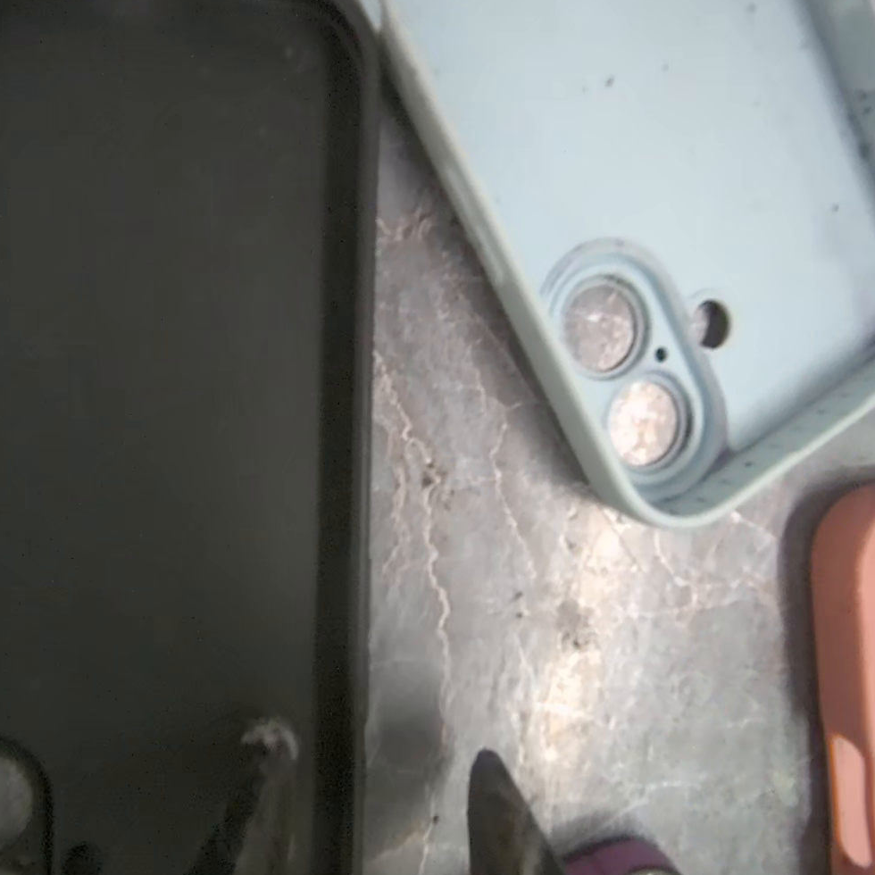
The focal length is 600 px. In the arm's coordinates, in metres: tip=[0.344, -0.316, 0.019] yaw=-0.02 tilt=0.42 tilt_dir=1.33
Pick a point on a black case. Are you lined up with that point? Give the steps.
Black case: at (91, 367)
Going straight down, the gripper lands at: (364, 752)
Error right in the image ≈ -0.042 m
Error up in the image ≈ 0.060 m
Image right, in the arm's axes = (cos(yaw), sin(yaw)) = (cos(-0.02), sin(-0.02)) = (1.000, -0.020)
Image up, in the arm's axes = (-sin(yaw), cos(yaw)) = (0.020, 1.000)
Move = error right × image right + error up × image up = -0.042 × (1.000, -0.020) + 0.060 × (0.020, 1.000) = (-0.041, 0.061) m
Target = tip + move = (0.344, -0.316) + (-0.041, 0.061) = (0.303, -0.255) m
Distance to move = √((-0.041)² + 0.061²) = 0.073 m
Lined up (within 0.02 m)? 0.073 ≥ 0.02, so no
